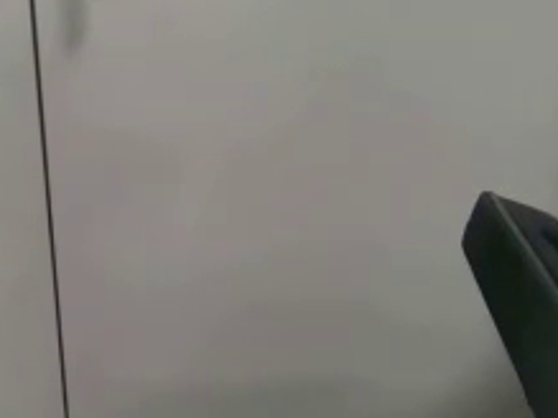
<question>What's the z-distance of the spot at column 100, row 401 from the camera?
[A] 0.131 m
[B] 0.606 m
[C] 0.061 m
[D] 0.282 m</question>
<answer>[B] 0.606 m</answer>
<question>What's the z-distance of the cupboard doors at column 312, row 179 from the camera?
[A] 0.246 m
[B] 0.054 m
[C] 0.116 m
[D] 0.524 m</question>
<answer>[D] 0.524 m</answer>
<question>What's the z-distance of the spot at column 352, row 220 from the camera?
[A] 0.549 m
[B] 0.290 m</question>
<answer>[A] 0.549 m</answer>
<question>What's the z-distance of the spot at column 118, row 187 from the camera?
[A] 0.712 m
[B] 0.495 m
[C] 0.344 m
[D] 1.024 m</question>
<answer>[B] 0.495 m</answer>
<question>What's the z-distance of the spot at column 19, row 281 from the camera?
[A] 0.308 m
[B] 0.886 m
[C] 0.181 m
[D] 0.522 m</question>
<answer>[D] 0.522 m</answer>
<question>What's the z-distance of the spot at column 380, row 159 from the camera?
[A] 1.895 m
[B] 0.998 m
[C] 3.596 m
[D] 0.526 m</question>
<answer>[D] 0.526 m</answer>
